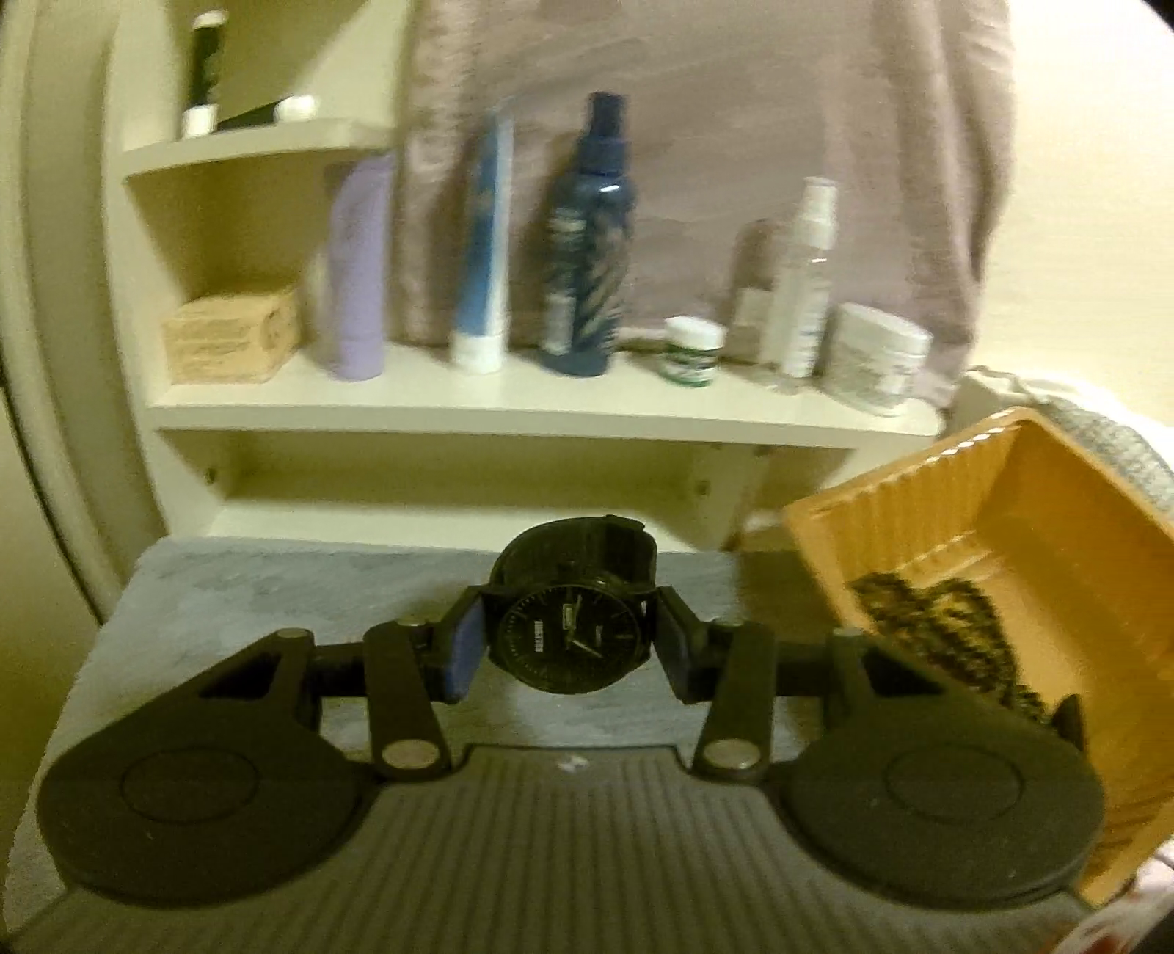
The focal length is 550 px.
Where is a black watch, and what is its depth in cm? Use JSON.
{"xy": [569, 594], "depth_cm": 12.6}
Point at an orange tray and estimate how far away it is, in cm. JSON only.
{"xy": [1004, 505], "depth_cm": 28.6}
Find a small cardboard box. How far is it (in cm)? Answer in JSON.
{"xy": [238, 336], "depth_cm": 23.2}
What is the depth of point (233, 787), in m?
0.046
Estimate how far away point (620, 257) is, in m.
0.263
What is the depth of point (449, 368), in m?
0.284
